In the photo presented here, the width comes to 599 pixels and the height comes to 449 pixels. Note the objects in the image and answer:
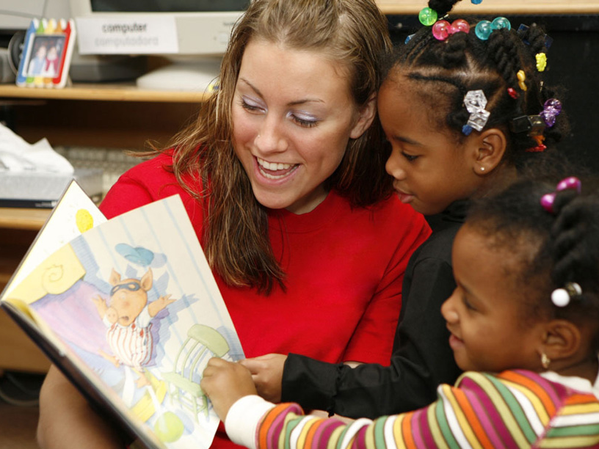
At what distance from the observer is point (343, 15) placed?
1116 mm

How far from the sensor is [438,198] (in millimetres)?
1067

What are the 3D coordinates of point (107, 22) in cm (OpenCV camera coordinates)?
(-50, -53, 182)

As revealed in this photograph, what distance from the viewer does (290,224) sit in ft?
3.97

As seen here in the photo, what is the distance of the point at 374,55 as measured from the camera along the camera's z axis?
45.1 inches

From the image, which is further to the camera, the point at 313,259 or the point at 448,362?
the point at 313,259

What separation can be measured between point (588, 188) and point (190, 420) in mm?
589

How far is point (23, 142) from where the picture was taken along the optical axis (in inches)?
74.9

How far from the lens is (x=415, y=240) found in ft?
4.13

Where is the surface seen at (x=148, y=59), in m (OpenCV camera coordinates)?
(-0.47, -0.51, 2.17)

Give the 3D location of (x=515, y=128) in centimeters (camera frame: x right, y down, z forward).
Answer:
(32, -14, 102)

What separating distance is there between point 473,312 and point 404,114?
359mm

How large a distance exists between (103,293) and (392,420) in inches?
15.5

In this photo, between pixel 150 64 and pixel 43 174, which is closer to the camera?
pixel 43 174

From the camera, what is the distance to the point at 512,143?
41.5 inches

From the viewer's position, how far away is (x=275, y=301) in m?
1.16

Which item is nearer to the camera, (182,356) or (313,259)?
(182,356)

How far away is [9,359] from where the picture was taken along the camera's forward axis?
2246 millimetres

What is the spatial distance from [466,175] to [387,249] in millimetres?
230

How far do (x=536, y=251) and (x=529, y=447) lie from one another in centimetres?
21

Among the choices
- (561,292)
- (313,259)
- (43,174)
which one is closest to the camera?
(561,292)

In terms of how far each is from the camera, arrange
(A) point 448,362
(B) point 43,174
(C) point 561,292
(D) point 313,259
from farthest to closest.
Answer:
1. (B) point 43,174
2. (D) point 313,259
3. (A) point 448,362
4. (C) point 561,292

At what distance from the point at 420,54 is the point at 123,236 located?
519 millimetres
